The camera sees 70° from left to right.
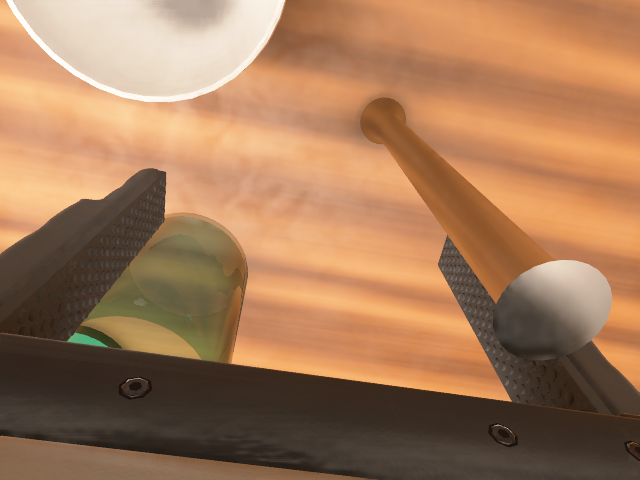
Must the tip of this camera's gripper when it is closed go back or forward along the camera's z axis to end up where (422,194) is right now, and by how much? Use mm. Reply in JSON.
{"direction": "back", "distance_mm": 43}

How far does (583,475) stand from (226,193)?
28.1cm

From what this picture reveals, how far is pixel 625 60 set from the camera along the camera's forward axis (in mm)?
291

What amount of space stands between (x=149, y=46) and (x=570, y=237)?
31.0 centimetres

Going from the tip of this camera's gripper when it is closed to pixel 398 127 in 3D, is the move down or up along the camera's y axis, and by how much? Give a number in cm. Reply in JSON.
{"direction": "up", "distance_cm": 4.9}

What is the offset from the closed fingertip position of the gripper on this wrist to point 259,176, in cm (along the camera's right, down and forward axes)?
(-3.7, -3.5, 10.8)

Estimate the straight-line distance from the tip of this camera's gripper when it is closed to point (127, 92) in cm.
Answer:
9.0

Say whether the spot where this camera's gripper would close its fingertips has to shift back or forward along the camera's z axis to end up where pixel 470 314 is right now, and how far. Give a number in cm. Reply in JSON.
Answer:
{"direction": "back", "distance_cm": 3.4}

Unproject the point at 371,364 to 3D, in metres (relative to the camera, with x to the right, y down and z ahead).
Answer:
(0.044, 0.105, 0.386)

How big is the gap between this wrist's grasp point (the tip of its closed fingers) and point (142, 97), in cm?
8.5

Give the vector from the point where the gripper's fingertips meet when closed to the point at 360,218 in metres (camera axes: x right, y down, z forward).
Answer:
(0.035, -0.007, 0.123)

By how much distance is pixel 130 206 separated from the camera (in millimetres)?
159

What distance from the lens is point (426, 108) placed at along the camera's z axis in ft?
0.98

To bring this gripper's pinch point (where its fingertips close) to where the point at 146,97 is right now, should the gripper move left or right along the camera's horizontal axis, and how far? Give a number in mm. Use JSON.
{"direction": "left", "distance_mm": 63}

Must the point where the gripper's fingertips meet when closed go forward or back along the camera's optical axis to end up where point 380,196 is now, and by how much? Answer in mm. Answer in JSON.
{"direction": "forward", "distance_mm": 116}

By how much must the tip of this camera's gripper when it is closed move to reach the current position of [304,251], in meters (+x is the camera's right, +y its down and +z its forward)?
(-0.006, 0.018, 0.132)

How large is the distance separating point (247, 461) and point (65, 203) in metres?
0.31

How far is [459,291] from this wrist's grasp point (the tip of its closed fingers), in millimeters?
72

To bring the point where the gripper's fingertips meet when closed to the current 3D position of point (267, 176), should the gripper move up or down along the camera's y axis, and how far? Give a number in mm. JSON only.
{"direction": "up", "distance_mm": 35}

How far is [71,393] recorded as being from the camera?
6.6 centimetres
